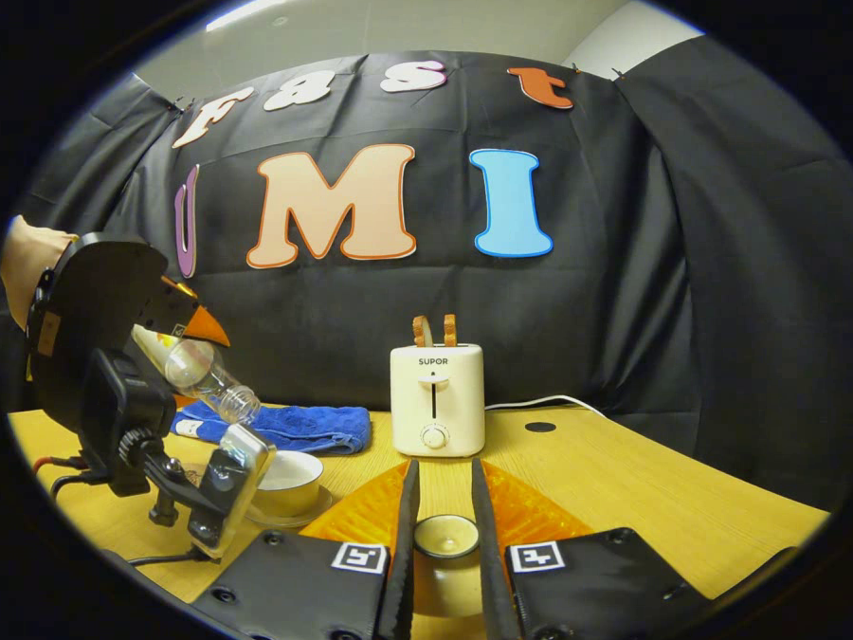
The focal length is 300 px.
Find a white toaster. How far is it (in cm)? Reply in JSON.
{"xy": [438, 400], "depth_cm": 38.7}
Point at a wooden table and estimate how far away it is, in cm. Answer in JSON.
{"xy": [646, 485], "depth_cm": 24.6}
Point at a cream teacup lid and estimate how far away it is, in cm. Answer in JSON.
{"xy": [446, 539], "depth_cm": 9.2}
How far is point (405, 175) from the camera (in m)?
0.593
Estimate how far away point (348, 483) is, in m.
0.309
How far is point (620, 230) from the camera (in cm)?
59.9
